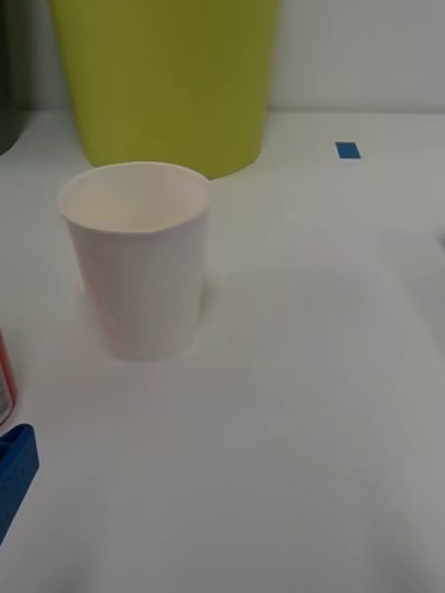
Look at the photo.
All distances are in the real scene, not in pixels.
Operator: how far apart the spot at pixel (246, 390) and the spot at pixel (24, 15)
Robot: 44.3 centimeters
Operator: Estimate the camera's range to the spot at pixel (24, 15).
Robot: 54.3 centimeters
Operator: Guess how far the spot at pixel (411, 8) is from the lens.
Robot: 54.9 centimeters
